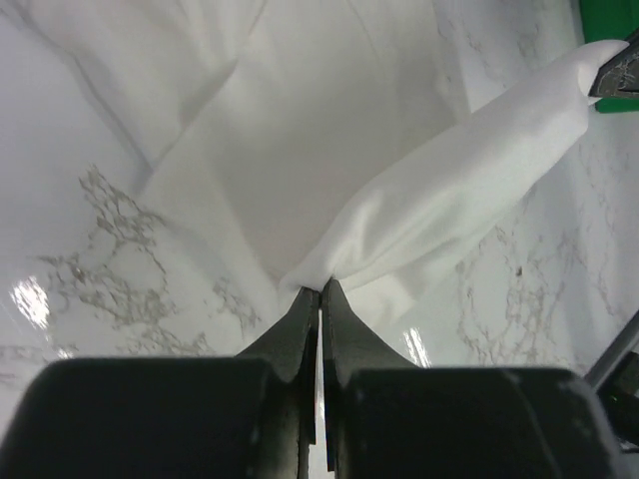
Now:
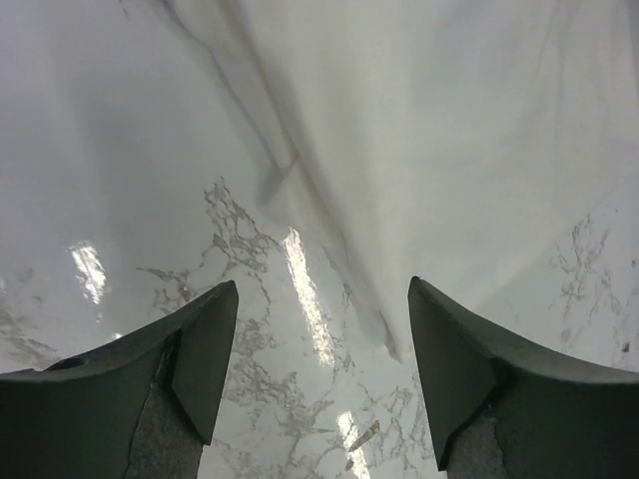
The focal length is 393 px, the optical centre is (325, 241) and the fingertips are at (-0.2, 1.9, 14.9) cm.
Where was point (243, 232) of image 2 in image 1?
[125, 212]
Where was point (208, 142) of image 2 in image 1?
[75, 136]
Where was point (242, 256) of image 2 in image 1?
[129, 234]
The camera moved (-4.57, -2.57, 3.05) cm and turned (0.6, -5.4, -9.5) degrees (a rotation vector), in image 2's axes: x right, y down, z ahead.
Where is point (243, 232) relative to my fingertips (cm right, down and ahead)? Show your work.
In image 1: (125, 212)
Lens distortion: small
Corrected for the turn = (125, 212) rotated by (-0.6, 5.4, 9.5) degrees = (176, 189)
Parallax in x = 176 − 243 = -67 px
Pixels from centre = 176 − 325 = -149 px
Depth = (focal length × move right − pixels from centre × move ahead) ÷ parallax = (393 × (-4.57) − (-149) × 3.05) ÷ (-67) = (-1796.01 − (-454.45)) ÷ (-67) = -1341.56 ÷ (-67) = 20.0 cm
Right of the camera = (x − centre x) × depth ÷ focal length = (243 − 325) × 20.0 ÷ 393 = -4.2 cm
Down from the camera = (y − centre y) × depth ÷ focal length = (232 − 241) × 20.0 ÷ 393 = -0.5 cm
From the fingertips = (right, down, depth) − fingertips = (-4.2, -0.5, 20.0) − (-0.2, 1.9, 14.9) = (-4.0, -2.4, 5.1) cm
Between the fingers? no
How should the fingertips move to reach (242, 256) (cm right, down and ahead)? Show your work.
In image 1: (129, 234)
Lens distortion: small
Corrected for the turn = (129, 234) rotated by (-0.6, 5.4, 9.5) degrees = (177, 210)
Parallax in x = 177 − 242 = -65 px
Pixels from centre = 177 − 325 = -148 px
Depth = (focal length × move right − pixels from centre × move ahead) ÷ parallax = (393 × (-4.57) − (-148) × 3.05) ÷ (-65) = (-1796.01 − (-451.4)) ÷ (-65) = -1344.61 ÷ (-65) = 20.7 cm
Right of the camera = (x − centre x) × depth ÷ focal length = (242 − 325) × 20.7 ÷ 393 = -4.4 cm
Down from the camera = (y − centre y) × depth ÷ focal length = (256 − 241) × 20.7 ÷ 393 = 0.8 cm
From the fingertips = (right, down, depth) − fingertips = (-4.4, 0.8, 20.7) − (-0.2, 1.9, 14.9) = (-4.2, -1.1, 5.8) cm
Between the fingers? no
